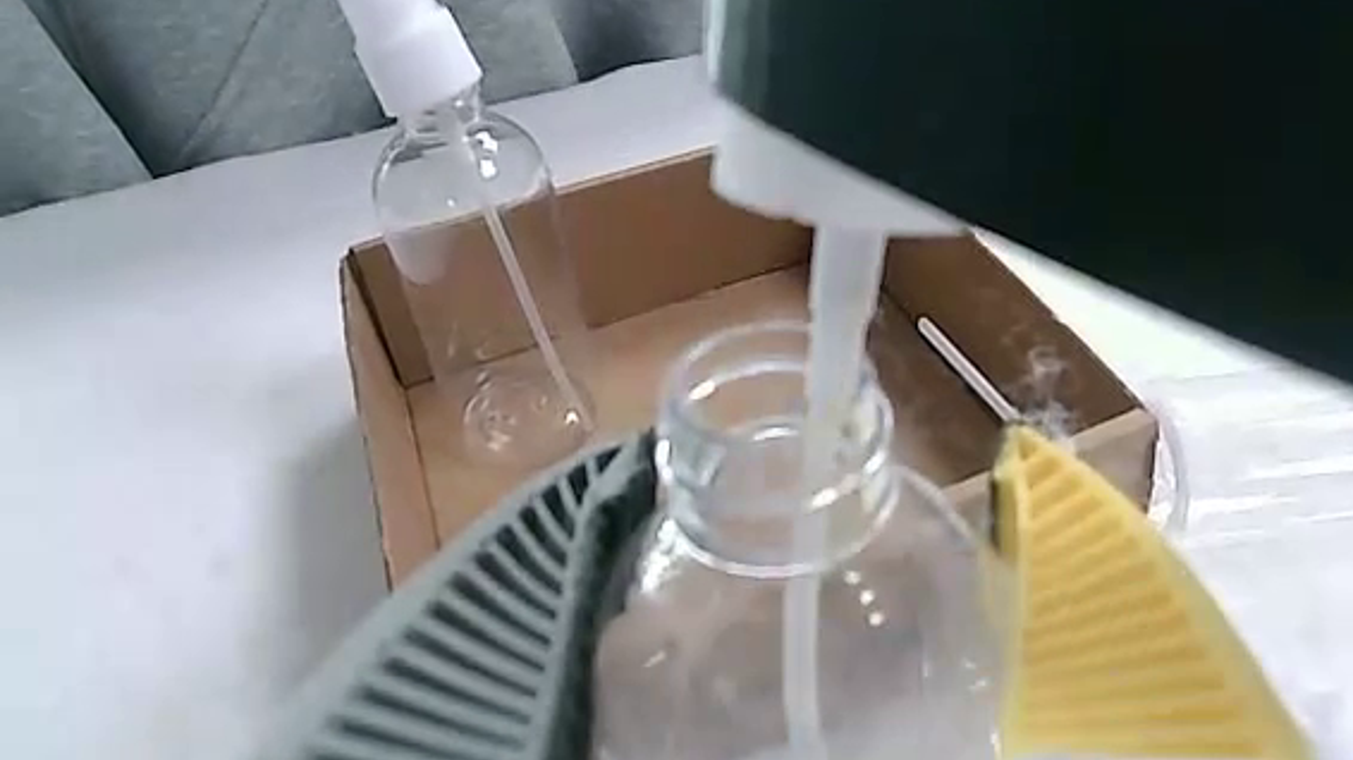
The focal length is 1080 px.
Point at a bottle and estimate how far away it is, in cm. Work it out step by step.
Location: (464, 197)
Opposite edges: (379, 211), (542, 157)
Apparent size = √((542 - 379)² + (211 - 157)²) = 172 px
Actual size ≈ 4.4 cm
Depth = focal length × actual size / apparent size = 1080 × 4.4 / 172 = 27.6 cm
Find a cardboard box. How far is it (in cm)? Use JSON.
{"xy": [677, 264], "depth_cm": 36.6}
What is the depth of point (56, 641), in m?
0.279
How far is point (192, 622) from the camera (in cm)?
27.9
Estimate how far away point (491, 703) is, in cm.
8.3
